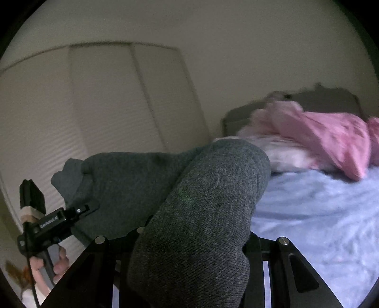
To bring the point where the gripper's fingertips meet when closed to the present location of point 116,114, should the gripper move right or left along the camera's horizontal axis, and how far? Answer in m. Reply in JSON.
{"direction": "left", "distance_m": 0.740}

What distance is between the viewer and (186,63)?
6.692ft

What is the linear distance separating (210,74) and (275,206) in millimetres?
2077

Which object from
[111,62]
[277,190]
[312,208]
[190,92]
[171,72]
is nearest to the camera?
[312,208]

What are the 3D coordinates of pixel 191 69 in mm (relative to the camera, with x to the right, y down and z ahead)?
(3, -1533, 2037)

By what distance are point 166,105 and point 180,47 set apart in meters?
1.265

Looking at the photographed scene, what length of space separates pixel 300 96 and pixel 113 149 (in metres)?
2.079

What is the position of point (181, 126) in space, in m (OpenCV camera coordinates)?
(-0.136, -0.484, 1.920)

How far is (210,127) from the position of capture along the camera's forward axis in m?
2.276

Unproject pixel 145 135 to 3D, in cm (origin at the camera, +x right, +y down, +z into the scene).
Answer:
(-49.3, -29.4, 151.4)

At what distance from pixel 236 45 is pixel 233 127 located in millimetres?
1218

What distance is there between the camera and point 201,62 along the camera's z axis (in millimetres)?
1887

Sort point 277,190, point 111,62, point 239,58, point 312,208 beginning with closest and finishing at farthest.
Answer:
point 312,208, point 277,190, point 111,62, point 239,58

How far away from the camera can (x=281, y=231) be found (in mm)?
369

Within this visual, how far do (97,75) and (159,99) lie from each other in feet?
2.724

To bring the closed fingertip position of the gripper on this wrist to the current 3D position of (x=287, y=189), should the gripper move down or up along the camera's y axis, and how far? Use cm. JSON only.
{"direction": "down", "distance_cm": 6.6}

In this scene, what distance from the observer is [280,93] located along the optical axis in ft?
4.612

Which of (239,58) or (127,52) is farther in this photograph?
(239,58)

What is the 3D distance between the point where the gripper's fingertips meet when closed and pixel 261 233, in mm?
409

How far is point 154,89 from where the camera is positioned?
1611mm

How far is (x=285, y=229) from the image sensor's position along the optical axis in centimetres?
36.8

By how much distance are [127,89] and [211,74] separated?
1.252m

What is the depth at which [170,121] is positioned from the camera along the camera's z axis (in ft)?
5.840

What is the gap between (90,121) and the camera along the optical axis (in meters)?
1.054

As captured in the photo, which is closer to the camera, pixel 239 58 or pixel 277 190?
pixel 277 190

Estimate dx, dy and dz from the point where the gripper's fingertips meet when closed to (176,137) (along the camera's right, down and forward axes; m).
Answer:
(-0.188, -0.360, 1.720)

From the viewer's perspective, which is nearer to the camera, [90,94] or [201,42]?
[90,94]
